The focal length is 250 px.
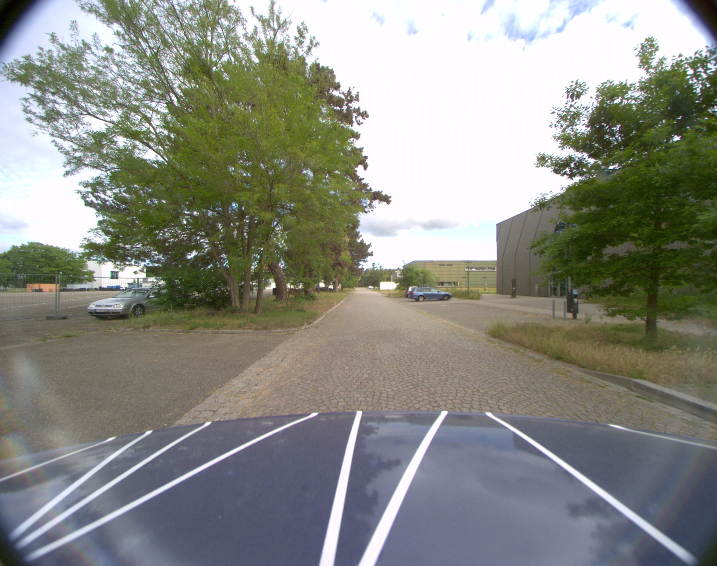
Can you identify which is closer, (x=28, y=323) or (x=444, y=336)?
(x=444, y=336)

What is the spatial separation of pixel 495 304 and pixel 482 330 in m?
12.6

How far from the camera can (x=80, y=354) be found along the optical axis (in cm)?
617

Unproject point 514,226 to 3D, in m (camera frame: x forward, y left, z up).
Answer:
(31.59, -19.38, 7.42)

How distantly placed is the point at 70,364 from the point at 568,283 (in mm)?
12392

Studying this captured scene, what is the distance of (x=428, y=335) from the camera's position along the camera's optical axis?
888 centimetres

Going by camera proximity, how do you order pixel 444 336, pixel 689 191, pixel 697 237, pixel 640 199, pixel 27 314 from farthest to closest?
pixel 27 314
pixel 444 336
pixel 689 191
pixel 640 199
pixel 697 237

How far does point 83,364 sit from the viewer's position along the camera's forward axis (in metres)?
5.40

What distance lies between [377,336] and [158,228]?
8776 mm

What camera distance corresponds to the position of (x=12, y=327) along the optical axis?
9.91 meters

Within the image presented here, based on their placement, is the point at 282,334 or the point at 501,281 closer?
the point at 282,334

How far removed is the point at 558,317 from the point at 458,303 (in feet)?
34.4

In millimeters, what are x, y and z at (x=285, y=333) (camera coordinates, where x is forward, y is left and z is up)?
(8878, 2613, -1676)

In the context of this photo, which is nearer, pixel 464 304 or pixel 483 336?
pixel 483 336

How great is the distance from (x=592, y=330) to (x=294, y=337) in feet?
33.8

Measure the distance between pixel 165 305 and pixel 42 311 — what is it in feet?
43.2

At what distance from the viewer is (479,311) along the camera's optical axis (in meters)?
16.9

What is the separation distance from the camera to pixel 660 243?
494 centimetres

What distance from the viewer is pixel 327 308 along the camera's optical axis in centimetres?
1688

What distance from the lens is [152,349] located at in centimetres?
670

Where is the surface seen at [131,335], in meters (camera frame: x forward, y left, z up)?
(8.46, 7.67, -1.68)

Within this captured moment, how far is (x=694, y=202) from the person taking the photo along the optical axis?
5171 millimetres

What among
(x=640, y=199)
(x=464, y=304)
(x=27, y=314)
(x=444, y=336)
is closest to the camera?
(x=640, y=199)
